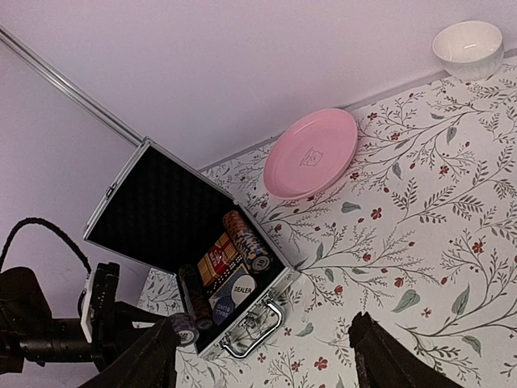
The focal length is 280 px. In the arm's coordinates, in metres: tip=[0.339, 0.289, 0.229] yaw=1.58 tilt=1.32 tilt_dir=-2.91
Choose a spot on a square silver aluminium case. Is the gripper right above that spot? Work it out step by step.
Square silver aluminium case: at (252, 318)
Going straight down, the gripper lands at: (408, 363)
Gap right in the picture ≈ -0.196 m
Gap up in the picture ≈ 0.107 m
Picture right, in the arm's axes = (cos(yaw), sin(yaw)) = (cos(1.58), sin(1.58)) = (-0.009, 1.000)
Picture up, in the arm's axes = (-sin(yaw), cos(yaw)) = (-1.000, -0.009)
Move = gap right × picture right + gap up × picture up = -0.196 × (-0.009, 1.000) + 0.107 × (-1.000, -0.009) = (-0.105, -0.197) m
Goal = tip + move = (0.339, 0.289) + (-0.105, -0.197) = (0.234, 0.092) m
Length of the move = √((-0.105)² + (-0.197)²) = 0.223 m
Lined up (within 0.02 m)? 0.223 ≥ 0.02, so no
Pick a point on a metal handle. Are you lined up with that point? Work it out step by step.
Metal handle: at (270, 303)
Going straight down, the gripper lands at: (408, 363)
Gap right in the picture ≈ -0.151 m
Gap up in the picture ≈ 0.114 m
Picture right, in the arm's axes = (cos(yaw), sin(yaw)) = (cos(1.58), sin(1.58)) = (-0.009, 1.000)
Picture up, in the arm's axes = (-sin(yaw), cos(yaw)) = (-1.000, -0.009)
Move = gap right × picture right + gap up × picture up = -0.151 × (-0.009, 1.000) + 0.114 × (-1.000, -0.009) = (-0.113, -0.152) m
Goal = tip + move = (0.339, 0.289) + (-0.113, -0.152) = (0.226, 0.137) m
Length of the move = √((-0.113)² + (-0.152)²) = 0.189 m
Lined up (within 0.02 m)? 0.189 ≥ 0.02, so no
